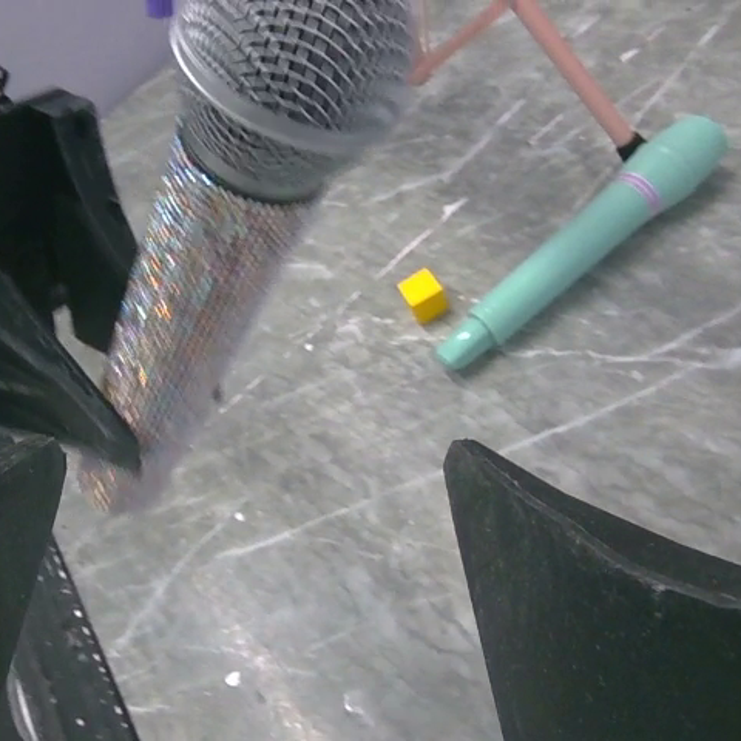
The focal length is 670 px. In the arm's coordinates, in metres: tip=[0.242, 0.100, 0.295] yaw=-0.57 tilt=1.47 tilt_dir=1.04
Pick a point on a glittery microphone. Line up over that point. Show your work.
Glittery microphone: pixel (294, 65)
Where the gripper would land: (483, 668)
Offset right in the image ~ 0.032 m, after correcting for the viewing angle (in raw pixels, the point is left of the landing spot)
Offset up in the image ~ 0.054 m
Image right, in the arm's axes = (cos(yaw), sin(yaw)) = (cos(-0.57), sin(-0.57)) = (0.842, -0.540)
Image up, in the arm's axes = (-sin(yaw), cos(yaw)) = (0.540, 0.842)
Move = offset right * image right + offset up * image up = 0.032 * (0.842, -0.540) + 0.054 * (0.540, 0.842) = (0.056, 0.028) m
Target = tip + move = (0.242, 0.100) + (0.056, 0.028) = (0.298, 0.128) m
Length of the move = sqrt(0.056**2 + 0.028**2) = 0.063 m
Lined up to begin with (within 0.02 m)? 0.063 >= 0.02, so no
